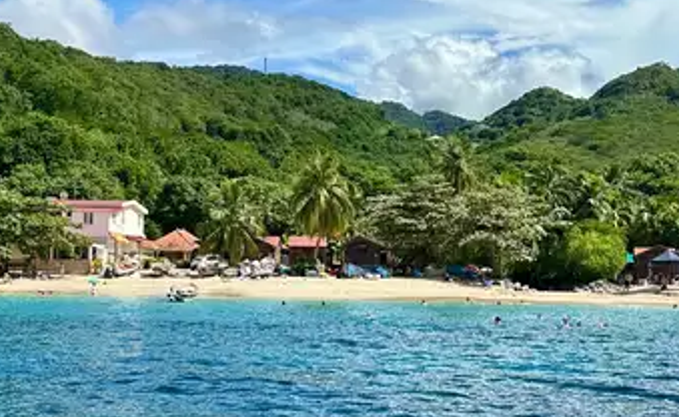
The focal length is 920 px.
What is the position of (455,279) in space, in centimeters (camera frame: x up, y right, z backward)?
(-507, 823, -6616)

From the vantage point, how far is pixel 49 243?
2472 inches

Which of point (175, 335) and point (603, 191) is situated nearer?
point (175, 335)

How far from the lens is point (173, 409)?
1791 centimetres

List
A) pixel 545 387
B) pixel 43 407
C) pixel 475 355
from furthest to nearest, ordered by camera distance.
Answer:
pixel 475 355 > pixel 545 387 > pixel 43 407

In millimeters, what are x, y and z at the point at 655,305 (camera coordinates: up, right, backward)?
(-5573, 18064, -53772)

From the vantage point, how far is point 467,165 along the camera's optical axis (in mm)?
74152

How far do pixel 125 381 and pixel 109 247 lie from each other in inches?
2199

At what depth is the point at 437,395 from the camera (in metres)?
20.5

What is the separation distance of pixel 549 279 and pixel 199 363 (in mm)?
43328

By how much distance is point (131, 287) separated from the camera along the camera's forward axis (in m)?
57.0

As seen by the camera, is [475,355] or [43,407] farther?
[475,355]

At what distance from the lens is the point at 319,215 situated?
70009mm

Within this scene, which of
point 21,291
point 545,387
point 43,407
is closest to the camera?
point 43,407

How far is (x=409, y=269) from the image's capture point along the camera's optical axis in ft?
241

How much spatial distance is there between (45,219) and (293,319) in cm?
2703

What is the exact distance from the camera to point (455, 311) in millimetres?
48051

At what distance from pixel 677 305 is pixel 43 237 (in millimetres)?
40672

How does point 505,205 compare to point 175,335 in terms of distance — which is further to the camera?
point 505,205

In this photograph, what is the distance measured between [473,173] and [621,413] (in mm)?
56475

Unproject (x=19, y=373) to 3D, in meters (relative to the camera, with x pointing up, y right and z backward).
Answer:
(-4.10, -7.94, -22.51)

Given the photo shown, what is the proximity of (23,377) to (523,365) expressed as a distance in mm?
13526

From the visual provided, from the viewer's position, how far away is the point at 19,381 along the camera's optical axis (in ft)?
69.6
